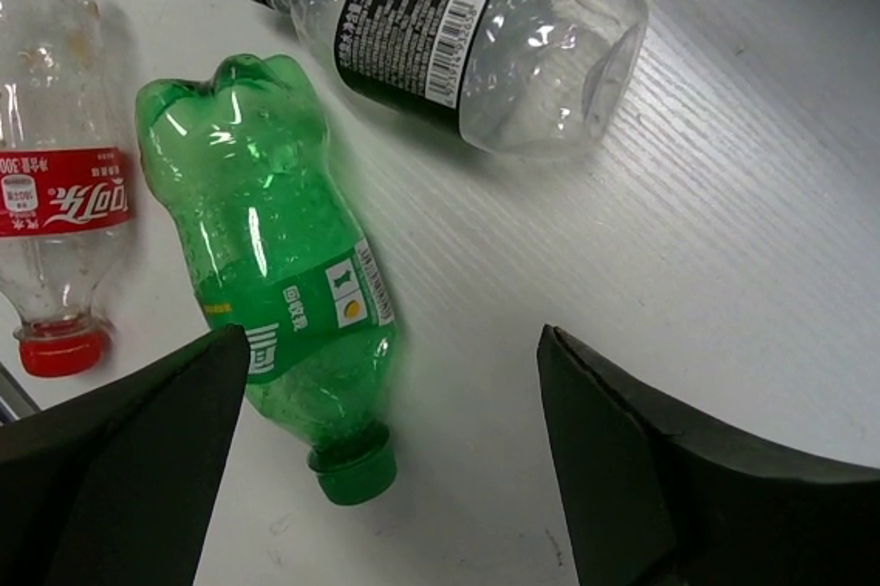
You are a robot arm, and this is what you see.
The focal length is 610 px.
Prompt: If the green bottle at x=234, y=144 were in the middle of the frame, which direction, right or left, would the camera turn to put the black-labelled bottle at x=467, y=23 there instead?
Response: right

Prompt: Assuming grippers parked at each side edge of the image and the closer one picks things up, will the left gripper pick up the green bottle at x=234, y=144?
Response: yes

